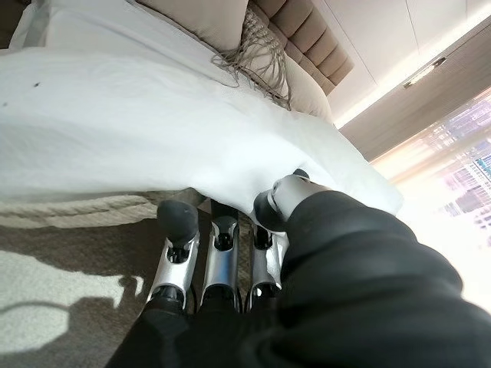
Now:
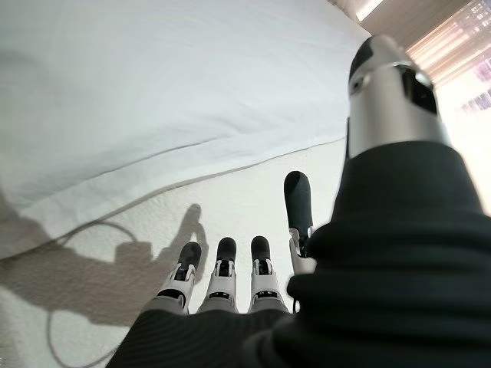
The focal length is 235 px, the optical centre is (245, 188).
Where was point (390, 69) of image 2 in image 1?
moved
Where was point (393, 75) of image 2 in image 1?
moved
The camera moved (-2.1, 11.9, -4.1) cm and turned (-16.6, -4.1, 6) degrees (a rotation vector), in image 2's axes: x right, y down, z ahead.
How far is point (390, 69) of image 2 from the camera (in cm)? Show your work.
In image 1: it moved, so can't triangulate
Depth ≈ 7.6 cm
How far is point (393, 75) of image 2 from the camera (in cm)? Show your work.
In image 1: it moved, so can't triangulate
Depth ≈ 7.4 cm
